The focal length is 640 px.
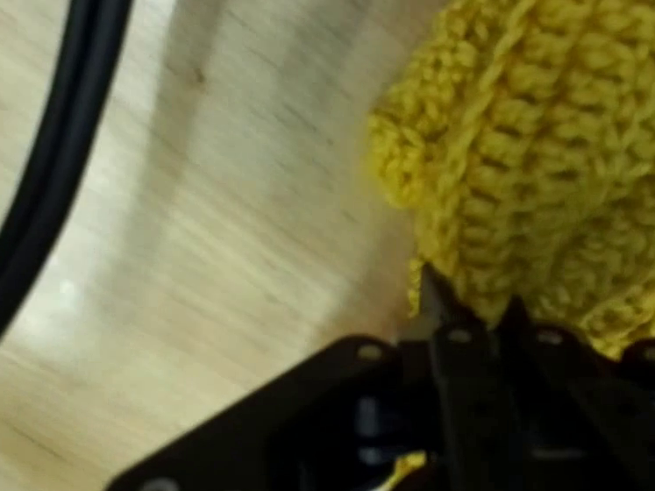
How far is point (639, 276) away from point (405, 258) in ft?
0.205

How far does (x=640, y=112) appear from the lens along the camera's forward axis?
0.506ft

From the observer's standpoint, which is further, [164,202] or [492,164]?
[164,202]

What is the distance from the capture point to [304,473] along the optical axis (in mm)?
104

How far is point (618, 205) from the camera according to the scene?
0.162 metres

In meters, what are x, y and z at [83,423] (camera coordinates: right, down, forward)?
(-0.072, 0.053, 0.195)

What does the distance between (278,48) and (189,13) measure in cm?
2.4

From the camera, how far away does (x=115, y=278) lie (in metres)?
0.183

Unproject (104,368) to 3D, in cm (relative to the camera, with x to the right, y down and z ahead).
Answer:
(-6.5, 3.6, 19.0)

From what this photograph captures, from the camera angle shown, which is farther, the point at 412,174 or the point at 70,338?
the point at 70,338

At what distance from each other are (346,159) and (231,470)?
0.104 m

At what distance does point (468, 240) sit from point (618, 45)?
2.37 inches

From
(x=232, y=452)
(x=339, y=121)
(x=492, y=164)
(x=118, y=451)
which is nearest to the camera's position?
(x=232, y=452)

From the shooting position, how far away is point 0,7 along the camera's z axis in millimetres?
162

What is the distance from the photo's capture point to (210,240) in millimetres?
181

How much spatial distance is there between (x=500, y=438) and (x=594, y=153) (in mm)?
94

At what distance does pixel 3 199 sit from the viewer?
0.175 m

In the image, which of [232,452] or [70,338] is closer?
[232,452]

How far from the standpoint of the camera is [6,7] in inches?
6.37

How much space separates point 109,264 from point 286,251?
4.9 centimetres

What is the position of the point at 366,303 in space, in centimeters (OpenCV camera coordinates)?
(1.2, 1.7, 18.9)

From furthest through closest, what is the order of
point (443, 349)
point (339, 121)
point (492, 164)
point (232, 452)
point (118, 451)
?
point (118, 451) → point (339, 121) → point (492, 164) → point (443, 349) → point (232, 452)

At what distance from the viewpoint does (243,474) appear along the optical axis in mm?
90
